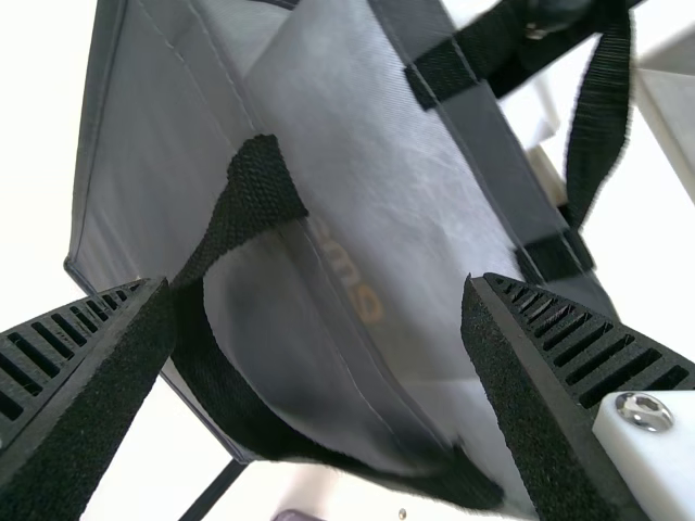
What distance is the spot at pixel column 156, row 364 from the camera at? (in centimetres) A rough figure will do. Around 11 centimetres
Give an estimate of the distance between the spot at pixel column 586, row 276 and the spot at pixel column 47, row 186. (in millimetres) Around 504 millimetres
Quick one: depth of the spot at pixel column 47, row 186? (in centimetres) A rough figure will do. Around 45 centimetres
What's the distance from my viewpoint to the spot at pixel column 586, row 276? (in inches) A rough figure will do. Around 9 inches
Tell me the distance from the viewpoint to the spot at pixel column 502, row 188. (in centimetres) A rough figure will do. Around 23 centimetres
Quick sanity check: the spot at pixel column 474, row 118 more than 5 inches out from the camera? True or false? True
